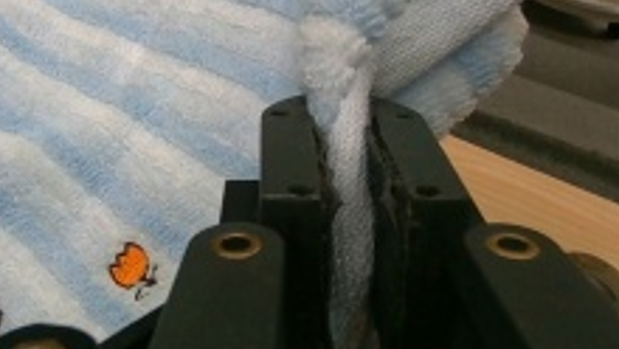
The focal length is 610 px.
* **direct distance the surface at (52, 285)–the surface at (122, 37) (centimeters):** 7.3
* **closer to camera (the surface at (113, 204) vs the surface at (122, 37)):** surface at (113, 204)
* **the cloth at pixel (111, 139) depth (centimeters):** 14.1
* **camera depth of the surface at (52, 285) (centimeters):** 11.8
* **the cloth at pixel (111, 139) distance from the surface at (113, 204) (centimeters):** 1.9
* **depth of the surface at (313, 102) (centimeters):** 10.6
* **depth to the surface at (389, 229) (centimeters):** 8.5
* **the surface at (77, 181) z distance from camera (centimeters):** 13.4
